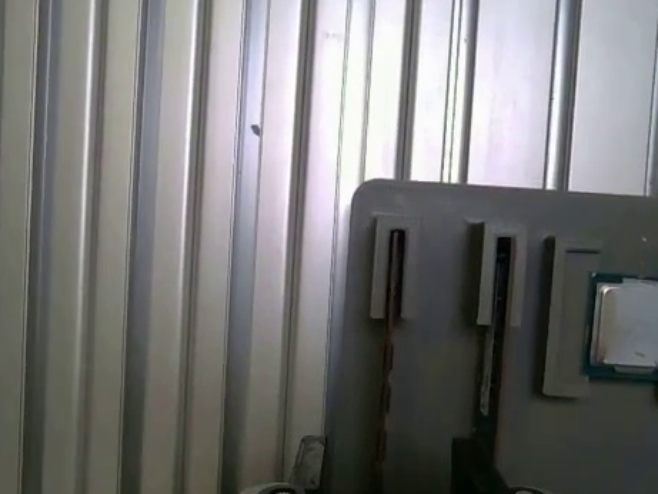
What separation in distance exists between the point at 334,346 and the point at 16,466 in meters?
0.135

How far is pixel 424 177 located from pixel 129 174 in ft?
0.370

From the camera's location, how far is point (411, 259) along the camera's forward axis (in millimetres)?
202

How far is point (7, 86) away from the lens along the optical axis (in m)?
0.223

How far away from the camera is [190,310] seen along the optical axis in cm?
21.9

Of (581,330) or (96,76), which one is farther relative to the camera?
(96,76)

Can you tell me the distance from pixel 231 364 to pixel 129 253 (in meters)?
0.058

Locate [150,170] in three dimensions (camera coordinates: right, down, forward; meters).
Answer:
(-0.068, -0.029, 0.220)

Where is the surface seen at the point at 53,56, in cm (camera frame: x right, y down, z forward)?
(-10.5, -7.2, 22.2)

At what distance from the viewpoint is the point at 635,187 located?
21.0 cm

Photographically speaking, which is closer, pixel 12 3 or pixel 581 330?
pixel 581 330

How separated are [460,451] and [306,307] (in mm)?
93

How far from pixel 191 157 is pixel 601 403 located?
0.593ft

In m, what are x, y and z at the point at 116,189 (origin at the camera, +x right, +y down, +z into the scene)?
(-0.081, -0.022, 0.220)

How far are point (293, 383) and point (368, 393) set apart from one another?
0.030 metres

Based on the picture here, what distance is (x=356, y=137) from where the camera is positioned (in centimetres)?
21.7

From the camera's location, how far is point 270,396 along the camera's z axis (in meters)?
0.217

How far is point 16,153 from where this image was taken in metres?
0.222

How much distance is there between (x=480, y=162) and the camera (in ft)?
0.702

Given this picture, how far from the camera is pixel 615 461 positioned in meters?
0.204
